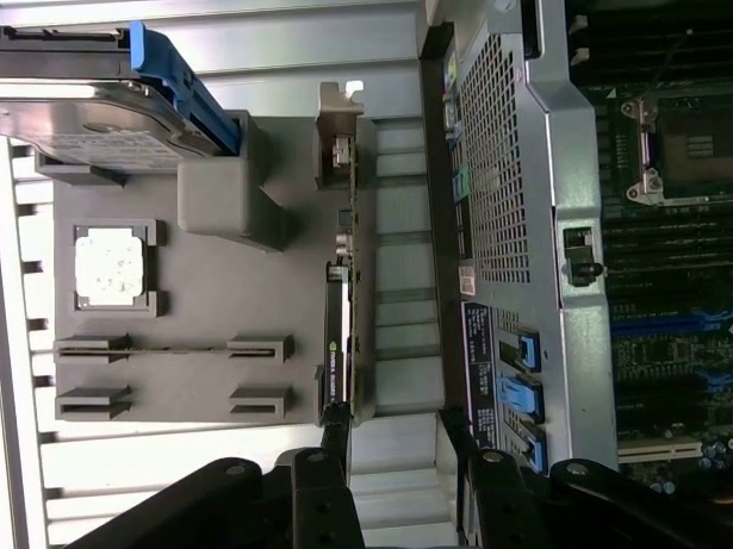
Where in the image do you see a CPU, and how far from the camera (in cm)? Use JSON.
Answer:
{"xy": [111, 266], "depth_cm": 30.2}

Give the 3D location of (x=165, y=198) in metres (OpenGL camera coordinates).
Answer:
(-0.136, 0.052, -0.317)

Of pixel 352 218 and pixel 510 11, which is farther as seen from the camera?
pixel 352 218

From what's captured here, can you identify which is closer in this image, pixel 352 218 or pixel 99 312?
pixel 352 218

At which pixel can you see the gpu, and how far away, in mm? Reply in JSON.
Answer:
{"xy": [333, 349], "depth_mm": 245}

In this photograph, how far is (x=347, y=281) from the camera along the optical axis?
0.806ft

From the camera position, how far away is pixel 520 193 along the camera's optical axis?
186 millimetres

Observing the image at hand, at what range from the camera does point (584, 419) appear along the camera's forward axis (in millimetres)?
158

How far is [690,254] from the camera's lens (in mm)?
307

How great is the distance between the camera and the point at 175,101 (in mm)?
189

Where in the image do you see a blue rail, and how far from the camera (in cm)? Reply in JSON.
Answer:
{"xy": [179, 81], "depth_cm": 18.4}

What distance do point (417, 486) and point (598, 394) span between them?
8.10 inches

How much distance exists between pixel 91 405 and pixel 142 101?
0.21 meters

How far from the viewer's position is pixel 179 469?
1.072 ft

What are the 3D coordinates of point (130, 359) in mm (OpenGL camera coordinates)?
(-161, -58, -317)

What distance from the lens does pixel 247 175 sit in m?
0.18

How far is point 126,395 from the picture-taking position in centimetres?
31.7

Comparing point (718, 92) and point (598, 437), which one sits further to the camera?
point (718, 92)

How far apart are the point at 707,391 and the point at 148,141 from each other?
37.3 cm

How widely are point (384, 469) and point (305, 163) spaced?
22.0 cm
